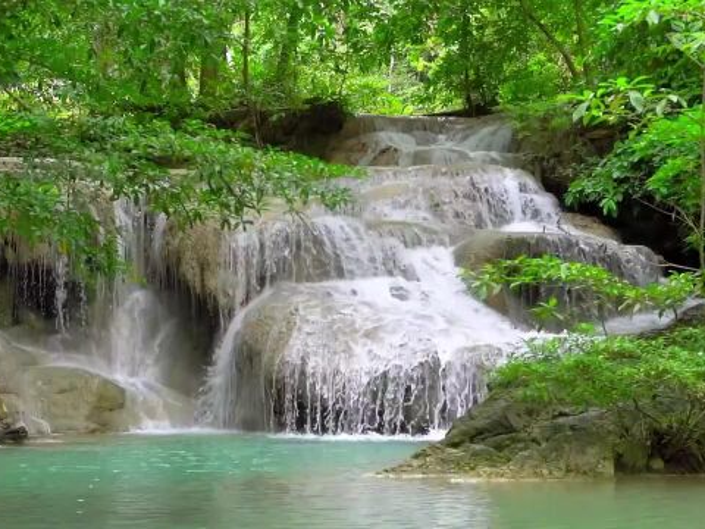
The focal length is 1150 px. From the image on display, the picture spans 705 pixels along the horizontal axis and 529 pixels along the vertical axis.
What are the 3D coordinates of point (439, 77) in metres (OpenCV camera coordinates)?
(1.97, -4.23, 26.04)

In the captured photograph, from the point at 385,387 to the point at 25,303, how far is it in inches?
264

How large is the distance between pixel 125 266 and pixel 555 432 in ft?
11.9

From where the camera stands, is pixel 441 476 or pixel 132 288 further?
pixel 132 288

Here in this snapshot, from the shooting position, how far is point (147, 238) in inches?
750

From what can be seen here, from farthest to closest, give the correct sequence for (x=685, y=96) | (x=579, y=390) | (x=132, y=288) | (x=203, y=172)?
1. (x=132, y=288)
2. (x=685, y=96)
3. (x=579, y=390)
4. (x=203, y=172)

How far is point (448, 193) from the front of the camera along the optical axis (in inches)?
837

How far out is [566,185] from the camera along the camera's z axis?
22.6m

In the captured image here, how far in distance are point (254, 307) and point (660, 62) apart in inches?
264

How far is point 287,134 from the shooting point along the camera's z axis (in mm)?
25886

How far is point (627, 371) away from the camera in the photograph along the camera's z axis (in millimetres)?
8062

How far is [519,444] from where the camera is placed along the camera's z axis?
9123 mm

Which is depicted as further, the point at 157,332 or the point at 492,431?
the point at 157,332

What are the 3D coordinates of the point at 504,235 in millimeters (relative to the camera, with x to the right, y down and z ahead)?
(2401, -453, 18270)

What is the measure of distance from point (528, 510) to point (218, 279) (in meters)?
11.5

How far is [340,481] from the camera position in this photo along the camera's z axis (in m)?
8.67

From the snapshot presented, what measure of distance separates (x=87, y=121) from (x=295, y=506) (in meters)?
2.76

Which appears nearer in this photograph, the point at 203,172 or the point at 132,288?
the point at 203,172

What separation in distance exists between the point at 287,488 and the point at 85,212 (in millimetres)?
2408

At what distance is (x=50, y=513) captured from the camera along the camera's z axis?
6.76 m

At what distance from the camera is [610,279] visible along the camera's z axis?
8.94 metres

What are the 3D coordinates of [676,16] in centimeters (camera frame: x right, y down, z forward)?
(225, -172, 809)

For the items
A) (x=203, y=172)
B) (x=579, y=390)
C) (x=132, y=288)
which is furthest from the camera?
(x=132, y=288)
